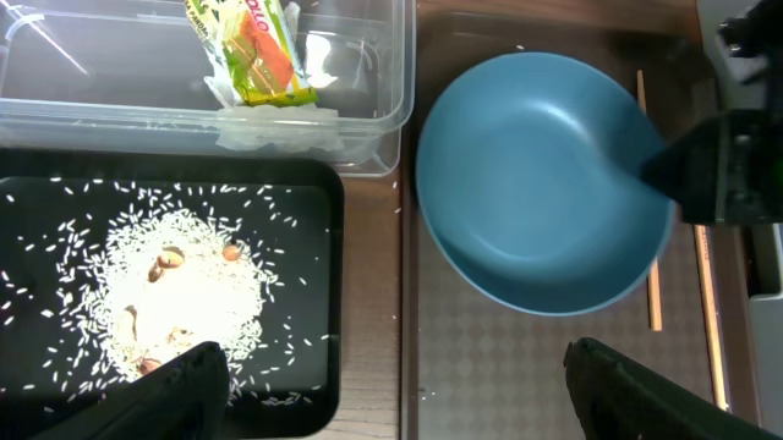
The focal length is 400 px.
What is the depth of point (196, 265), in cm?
29.7
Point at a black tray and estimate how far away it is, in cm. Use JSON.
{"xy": [44, 207], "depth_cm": 29.2}
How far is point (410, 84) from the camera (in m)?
0.24
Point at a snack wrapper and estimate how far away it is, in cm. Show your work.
Location: (240, 26)
Endpoints: (212, 62), (292, 37)
Span in pixels = √((292 - 212)² + (62 - 37)²) = 84 px
Actual span ≈ 5.6 cm
Distance = focal length · actual span / span in pixels = 400 · 5.6 / 84 = 26.7 cm
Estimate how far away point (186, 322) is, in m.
0.29
